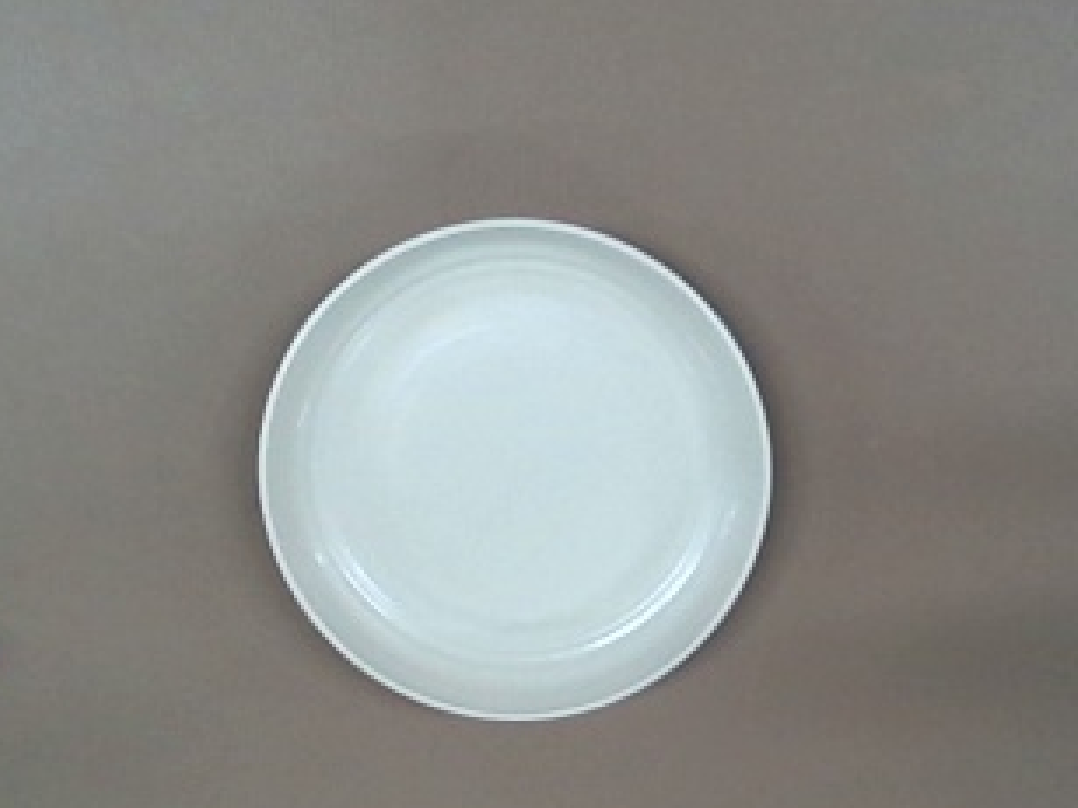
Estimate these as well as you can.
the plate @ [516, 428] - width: 19.7 cm
